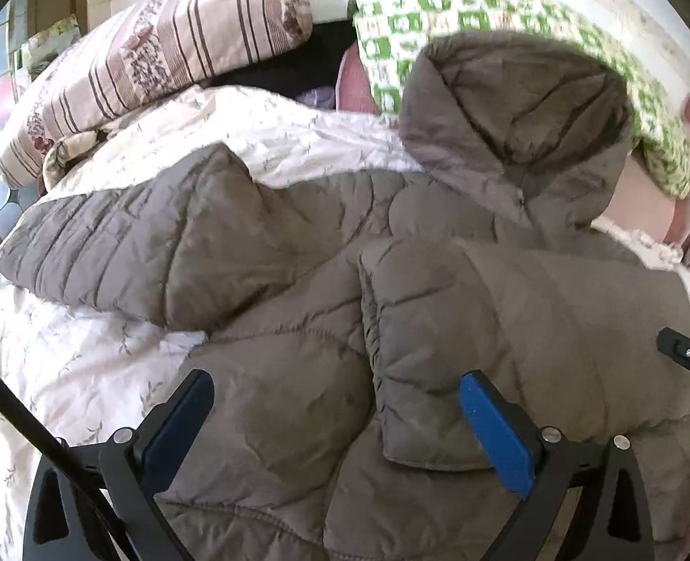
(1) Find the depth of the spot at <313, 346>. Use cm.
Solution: About 15 centimetres.
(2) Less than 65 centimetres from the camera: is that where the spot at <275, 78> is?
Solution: yes
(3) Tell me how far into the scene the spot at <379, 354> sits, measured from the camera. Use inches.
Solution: Roughly 5 inches.
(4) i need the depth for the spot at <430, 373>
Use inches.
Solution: I'd estimate 4 inches.
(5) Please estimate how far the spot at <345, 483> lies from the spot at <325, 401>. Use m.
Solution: ~0.04 metres
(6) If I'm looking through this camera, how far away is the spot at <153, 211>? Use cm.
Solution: Maybe 18 centimetres.
